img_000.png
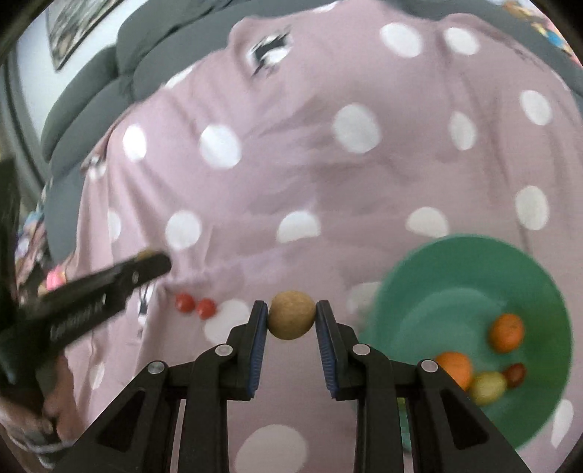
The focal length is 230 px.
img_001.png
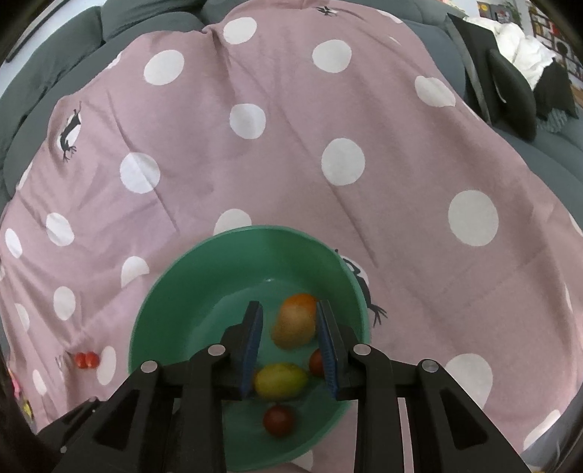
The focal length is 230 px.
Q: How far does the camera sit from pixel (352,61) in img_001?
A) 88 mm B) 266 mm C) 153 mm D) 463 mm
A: B
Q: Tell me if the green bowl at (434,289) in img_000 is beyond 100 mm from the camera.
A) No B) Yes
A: B
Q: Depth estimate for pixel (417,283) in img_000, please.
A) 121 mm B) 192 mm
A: B
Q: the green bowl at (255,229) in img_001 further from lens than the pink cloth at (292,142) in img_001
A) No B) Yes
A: A
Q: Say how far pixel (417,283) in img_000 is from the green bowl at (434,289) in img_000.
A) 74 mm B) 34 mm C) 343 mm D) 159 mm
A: B
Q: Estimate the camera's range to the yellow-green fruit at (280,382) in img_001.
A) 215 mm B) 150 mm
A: B
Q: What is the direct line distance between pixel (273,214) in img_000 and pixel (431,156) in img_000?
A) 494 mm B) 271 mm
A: B
